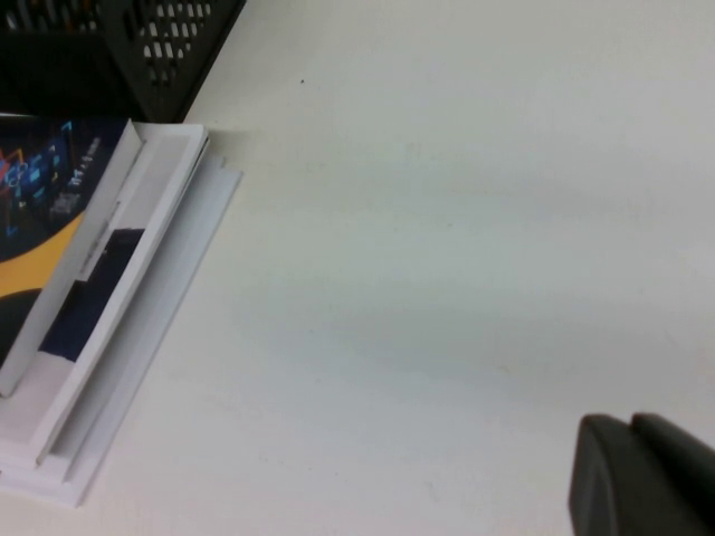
Q: Checking: how far is the spot at (220, 64) from my camera right now, in inches? No need to be exact. Leave out the unit.
A: 20
Q: Check which of the spot at (39, 455) and the spot at (534, 124) is farther from the camera.
A: spot at (534, 124)
Q: depth check: the spot at (393, 479) beyond the spot at (427, 179)? Answer yes or no.
A: no
Q: Has the spot at (228, 120) got more than 10 inches of space between it and the camera? Answer yes or no.
A: yes
Q: Find the depth of the spot at (34, 191). (Unit: inches) No need to be exact. Leave out the unit.
A: 15
Q: In three-dimensional space, how far apart are the spot at (534, 124) and the spot at (393, 479), in inches? No need to be exact. Leave out the unit.
A: 9
